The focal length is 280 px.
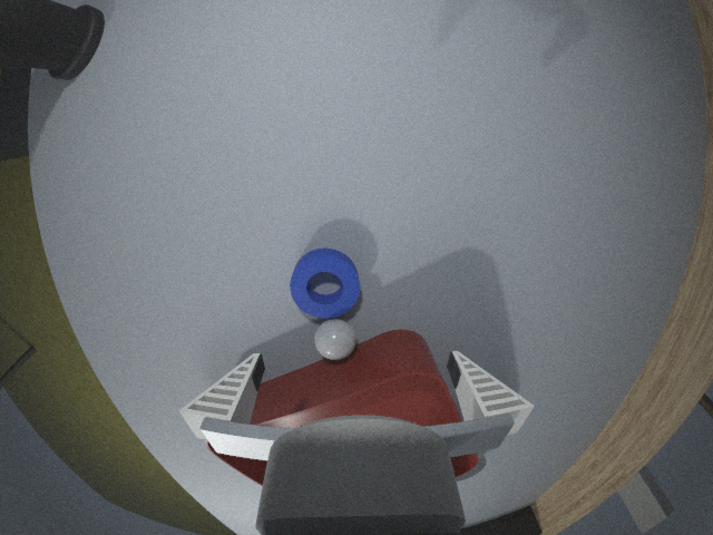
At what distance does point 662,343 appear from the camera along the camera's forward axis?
37.4 cm

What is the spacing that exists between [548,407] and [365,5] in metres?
0.63

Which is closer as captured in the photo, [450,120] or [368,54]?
[368,54]

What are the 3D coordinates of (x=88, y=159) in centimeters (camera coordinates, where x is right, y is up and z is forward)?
(-28.5, 11.4, 19.1)

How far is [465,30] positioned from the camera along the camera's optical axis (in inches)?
7.06

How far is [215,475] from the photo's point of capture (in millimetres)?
414

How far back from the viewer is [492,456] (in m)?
0.44

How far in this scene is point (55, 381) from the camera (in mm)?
1172

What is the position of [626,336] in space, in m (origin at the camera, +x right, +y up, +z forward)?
(0.512, -0.130, 0.355)

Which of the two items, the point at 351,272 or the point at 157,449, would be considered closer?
the point at 351,272

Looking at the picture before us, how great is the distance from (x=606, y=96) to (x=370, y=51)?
286 millimetres

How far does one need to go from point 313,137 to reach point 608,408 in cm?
87.2

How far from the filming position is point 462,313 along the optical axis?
0.29 meters

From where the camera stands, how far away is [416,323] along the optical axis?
29.0 cm

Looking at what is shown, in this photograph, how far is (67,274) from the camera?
0.773 ft

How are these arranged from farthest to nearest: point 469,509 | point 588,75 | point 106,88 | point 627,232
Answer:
point 469,509, point 627,232, point 588,75, point 106,88

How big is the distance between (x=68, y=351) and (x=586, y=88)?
7.681ft
